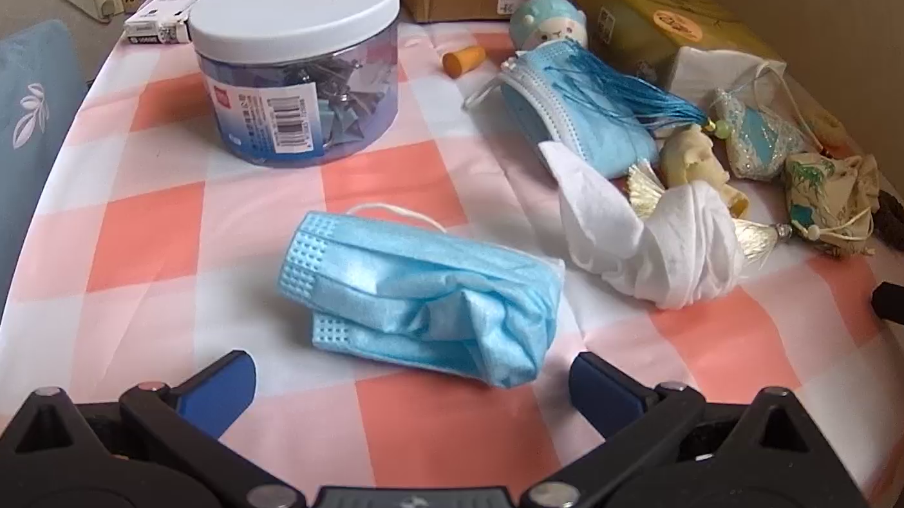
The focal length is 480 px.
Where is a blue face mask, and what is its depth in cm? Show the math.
Position in the image: (398, 293)
Edge pixels: (281, 269), (555, 327)
Size in the image = sqrt((555 - 281)^2 + (327 - 269)^2) = 280 px
True size ≈ 8.4 cm
Depth = focal length * true size / size in the image = 480 * 8.4 / 280 = 14.4 cm
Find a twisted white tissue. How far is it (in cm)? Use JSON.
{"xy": [681, 255], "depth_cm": 14.9}
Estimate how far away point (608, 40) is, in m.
0.253
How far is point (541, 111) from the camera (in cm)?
20.5
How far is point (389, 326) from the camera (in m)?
0.142
